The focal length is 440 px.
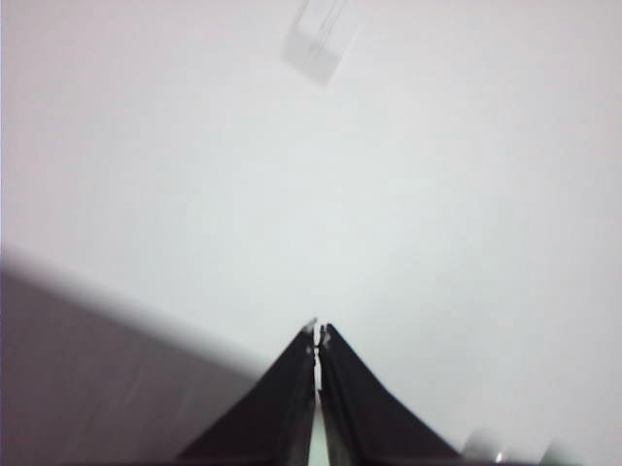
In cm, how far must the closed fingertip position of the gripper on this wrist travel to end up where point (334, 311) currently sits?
65.8

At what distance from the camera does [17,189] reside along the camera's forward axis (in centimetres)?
64.4

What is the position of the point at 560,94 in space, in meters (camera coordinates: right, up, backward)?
(0.409, 0.236, -0.751)

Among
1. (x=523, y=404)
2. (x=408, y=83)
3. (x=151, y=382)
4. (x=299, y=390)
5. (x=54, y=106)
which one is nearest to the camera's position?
(x=299, y=390)

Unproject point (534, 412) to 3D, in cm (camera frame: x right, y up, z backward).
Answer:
(40.9, -33.9, -84.1)

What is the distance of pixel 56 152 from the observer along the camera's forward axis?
0.646 metres

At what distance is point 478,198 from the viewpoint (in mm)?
761

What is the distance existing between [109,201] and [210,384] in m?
0.314

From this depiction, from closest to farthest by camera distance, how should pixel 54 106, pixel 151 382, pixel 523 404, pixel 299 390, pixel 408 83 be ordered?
pixel 299 390 → pixel 151 382 → pixel 54 106 → pixel 408 83 → pixel 523 404

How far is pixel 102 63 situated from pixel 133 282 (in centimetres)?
32.9

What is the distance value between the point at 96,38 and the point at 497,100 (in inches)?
24.55

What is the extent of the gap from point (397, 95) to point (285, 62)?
0.612 feet

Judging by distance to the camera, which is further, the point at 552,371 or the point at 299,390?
the point at 552,371

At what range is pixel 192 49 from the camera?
0.656m

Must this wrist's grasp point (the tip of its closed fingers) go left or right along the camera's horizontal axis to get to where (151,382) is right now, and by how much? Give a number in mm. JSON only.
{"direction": "left", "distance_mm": 214}

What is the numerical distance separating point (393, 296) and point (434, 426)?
0.278 m

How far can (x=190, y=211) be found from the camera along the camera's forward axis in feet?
2.280

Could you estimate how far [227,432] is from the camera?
73 mm

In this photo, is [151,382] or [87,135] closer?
[151,382]

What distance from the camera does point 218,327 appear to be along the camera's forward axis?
2.433 feet

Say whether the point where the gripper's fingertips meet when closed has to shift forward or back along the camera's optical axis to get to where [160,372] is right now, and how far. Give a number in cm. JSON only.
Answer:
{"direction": "forward", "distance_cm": 47.9}

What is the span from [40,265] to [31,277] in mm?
22

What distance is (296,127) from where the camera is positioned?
0.698 m

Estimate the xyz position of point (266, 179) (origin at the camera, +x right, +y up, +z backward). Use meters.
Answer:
(-0.082, 0.087, -0.704)

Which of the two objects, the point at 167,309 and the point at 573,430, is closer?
the point at 167,309

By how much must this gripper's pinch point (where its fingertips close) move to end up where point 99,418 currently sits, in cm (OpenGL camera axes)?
(-22.3, -15.9, -32.7)

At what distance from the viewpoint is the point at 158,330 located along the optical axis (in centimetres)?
72.0
